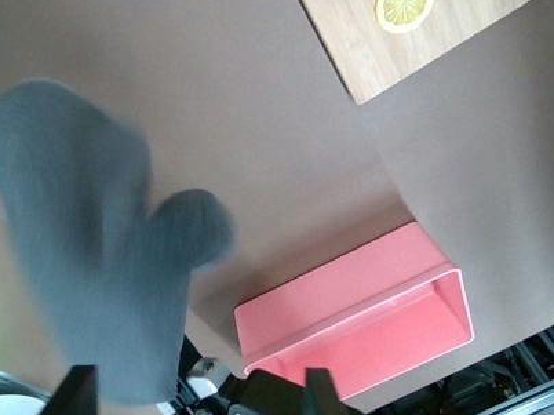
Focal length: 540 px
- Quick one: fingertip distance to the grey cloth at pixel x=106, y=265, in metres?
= 0.127
